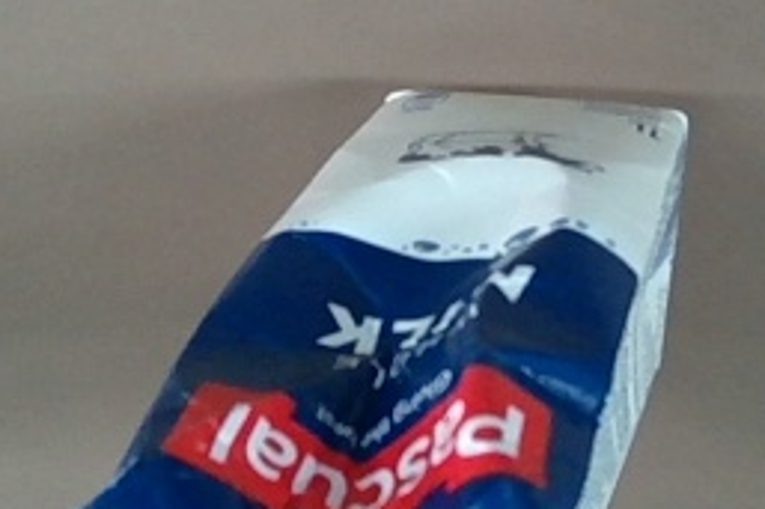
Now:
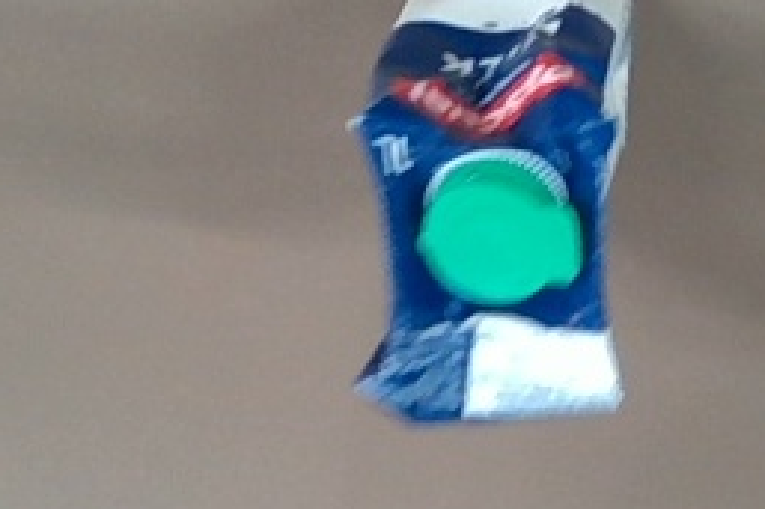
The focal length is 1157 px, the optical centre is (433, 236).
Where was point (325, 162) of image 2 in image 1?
hidden
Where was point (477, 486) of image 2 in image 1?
out of view
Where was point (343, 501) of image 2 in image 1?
out of view
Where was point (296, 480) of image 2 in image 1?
out of view
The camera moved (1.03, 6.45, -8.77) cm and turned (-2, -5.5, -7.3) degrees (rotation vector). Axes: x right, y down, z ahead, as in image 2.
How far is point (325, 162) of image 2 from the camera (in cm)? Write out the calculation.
In image 1: hidden, so can't triangulate
Depth by eye: about 46.0 cm
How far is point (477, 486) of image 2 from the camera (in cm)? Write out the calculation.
In image 1: out of view, so can't triangulate
Depth by eye: about 51.1 cm
